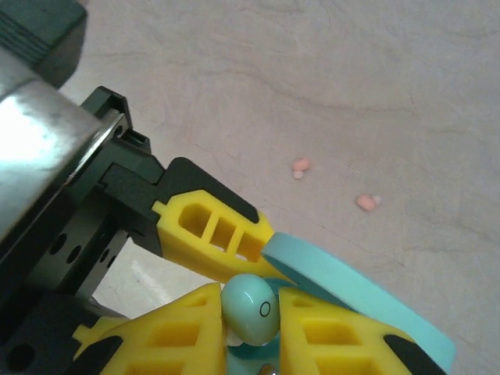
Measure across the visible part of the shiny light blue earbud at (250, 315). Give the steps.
Real span: about 1.9 cm
Edges: (250, 274), (250, 344)
Apparent span = 344 - 274 = 70 px
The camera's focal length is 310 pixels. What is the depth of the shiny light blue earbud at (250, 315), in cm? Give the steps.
Depth = focal length * real span / apparent span = 310 * 1.9 / 70 = 8.4 cm
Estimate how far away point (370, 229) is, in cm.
35.8
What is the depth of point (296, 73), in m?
0.404
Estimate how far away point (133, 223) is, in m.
0.111
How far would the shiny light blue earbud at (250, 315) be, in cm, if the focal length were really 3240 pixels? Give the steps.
Depth = focal length * real span / apparent span = 3240 * 1.9 / 70 = 87.9 cm
